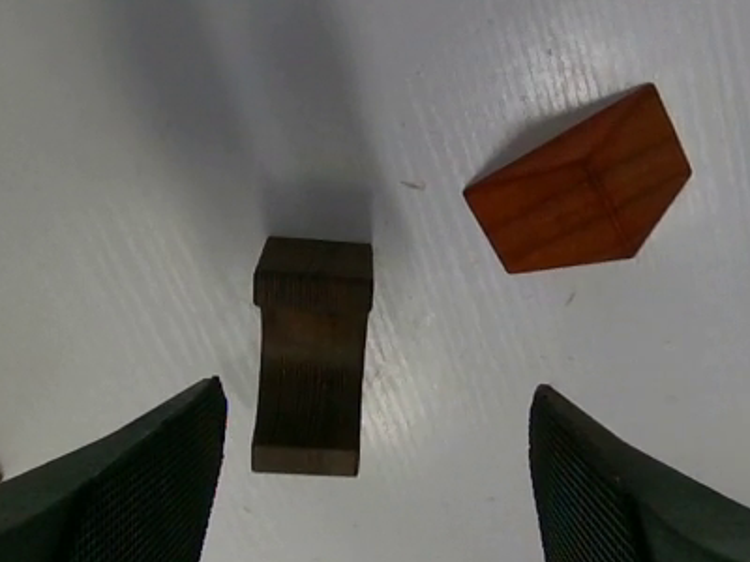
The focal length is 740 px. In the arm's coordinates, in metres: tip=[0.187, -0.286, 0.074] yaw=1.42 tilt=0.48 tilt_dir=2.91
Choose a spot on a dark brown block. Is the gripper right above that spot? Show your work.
Dark brown block: at (312, 283)
Spot straight below the gripper: (374, 316)
Offset right in the picture ~ -0.015 m
Offset up in the picture ~ 0.009 m
Picture right, in the arm's axes = (cos(yaw), sin(yaw)) = (cos(1.42), sin(1.42)) = (0.150, 0.989)
Picture up, in the arm's axes = (-sin(yaw), cos(yaw)) = (-0.989, 0.150)
Move = offset right * picture right + offset up * picture up = -0.015 * (0.150, 0.989) + 0.009 * (-0.989, 0.150) = (-0.011, -0.013) m
New position = tip + move = (0.187, -0.286) + (-0.011, -0.013) = (0.176, -0.299) m
Length of the move = sqrt((-0.011)**2 + (-0.013)**2) = 0.017 m
Lined up (within 0.02 m)? 0.017 < 0.02, so yes
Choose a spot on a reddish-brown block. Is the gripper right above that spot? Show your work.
Reddish-brown block: at (582, 201)
Spot straight below the gripper: (374, 316)
Offset right in the picture ~ 0.051 m
Offset up in the picture ~ 0.028 m
Picture right, in the arm's axes = (cos(yaw), sin(yaw)) = (cos(1.42), sin(1.42)) = (0.150, 0.989)
Picture up, in the arm's axes = (-sin(yaw), cos(yaw)) = (-0.989, 0.150)
Move = offset right * picture right + offset up * picture up = 0.051 * (0.150, 0.989) + 0.028 * (-0.989, 0.150) = (-0.020, 0.055) m
New position = tip + move = (0.187, -0.286) + (-0.020, 0.055) = (0.167, -0.231) m
Length of the move = sqrt((-0.020)**2 + 0.055**2) = 0.059 m
Lined up (within 0.02 m)? 0.059 >= 0.02, so no
